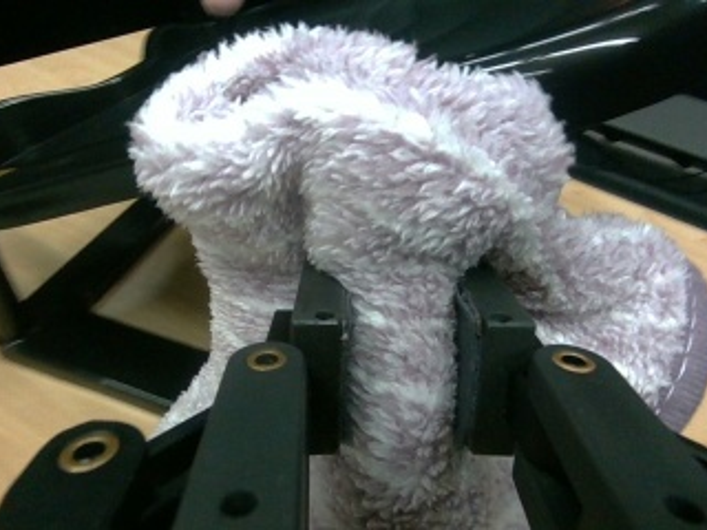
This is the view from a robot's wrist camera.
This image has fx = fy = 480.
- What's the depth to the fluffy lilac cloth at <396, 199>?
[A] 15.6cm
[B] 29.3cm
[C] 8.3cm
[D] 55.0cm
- [C] 8.3cm
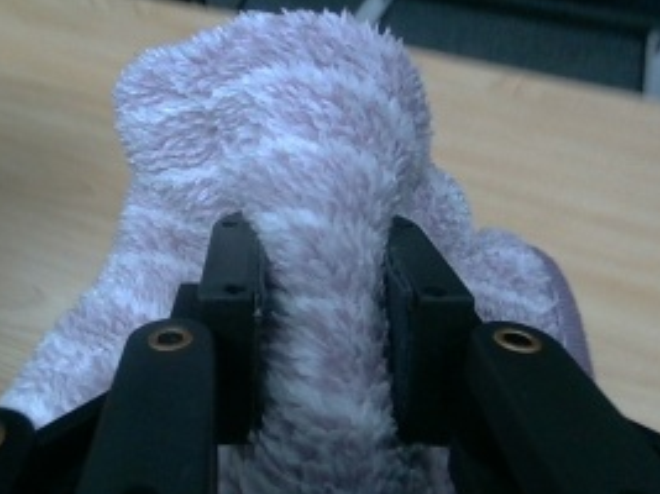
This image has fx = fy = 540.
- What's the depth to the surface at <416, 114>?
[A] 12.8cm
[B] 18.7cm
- [A] 12.8cm
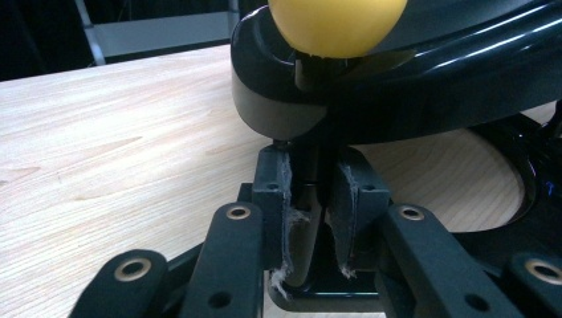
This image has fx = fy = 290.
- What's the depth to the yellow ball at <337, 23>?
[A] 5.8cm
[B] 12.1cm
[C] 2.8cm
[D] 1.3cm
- [A] 5.8cm
